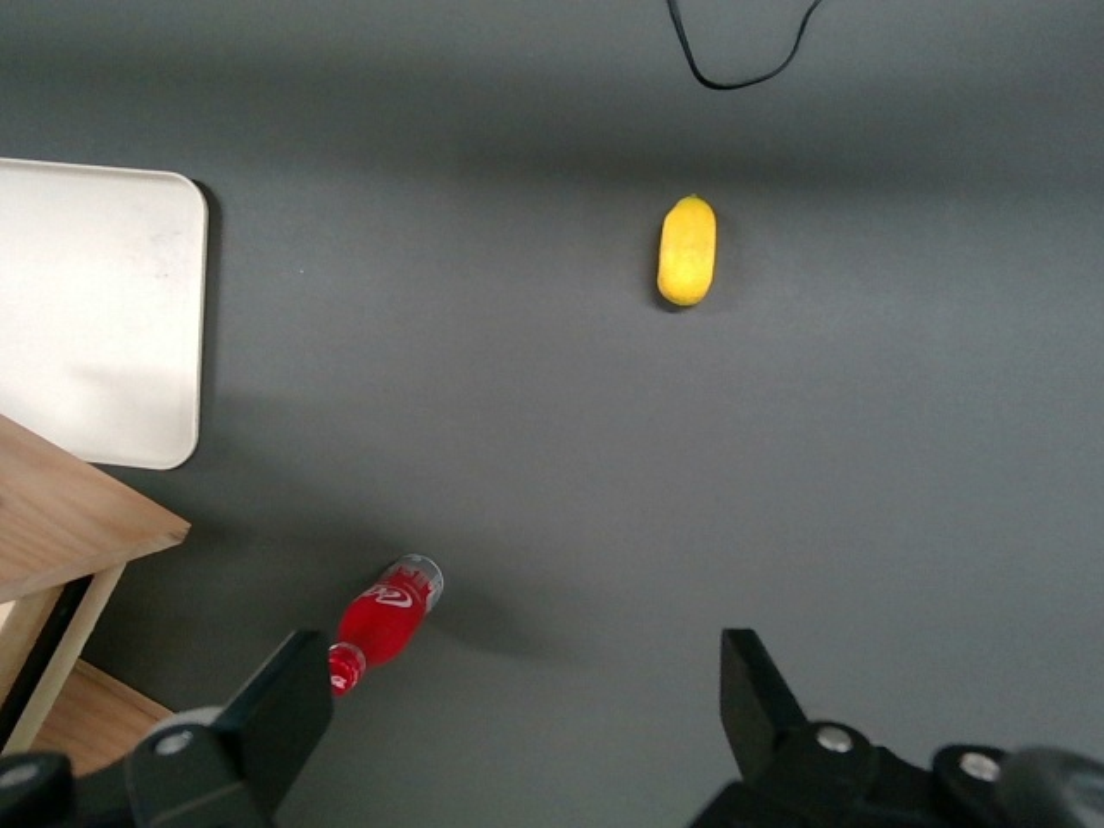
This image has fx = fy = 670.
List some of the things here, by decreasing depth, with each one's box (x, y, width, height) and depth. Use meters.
white tray: [0, 159, 207, 310], 0.606 m
yellow lemon: [657, 195, 59, 112], 0.530 m
red soda bottle: [329, 555, 114, 142], 0.492 m
wooden shelf: [0, 416, 190, 355], 0.379 m

